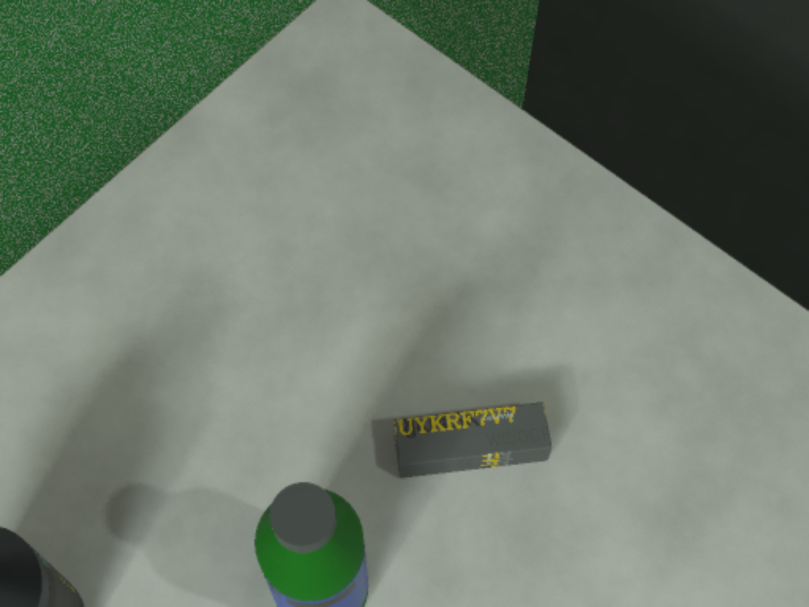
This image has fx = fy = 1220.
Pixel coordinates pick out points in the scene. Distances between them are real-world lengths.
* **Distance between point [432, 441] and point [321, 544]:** 6.3 in
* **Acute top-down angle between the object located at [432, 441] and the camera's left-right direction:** 7°
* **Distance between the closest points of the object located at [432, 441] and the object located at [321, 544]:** 2.0 in
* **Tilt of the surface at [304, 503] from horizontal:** 0°
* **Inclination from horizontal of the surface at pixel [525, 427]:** 0°
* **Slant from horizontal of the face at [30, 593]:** 53°
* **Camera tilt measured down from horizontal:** 64°
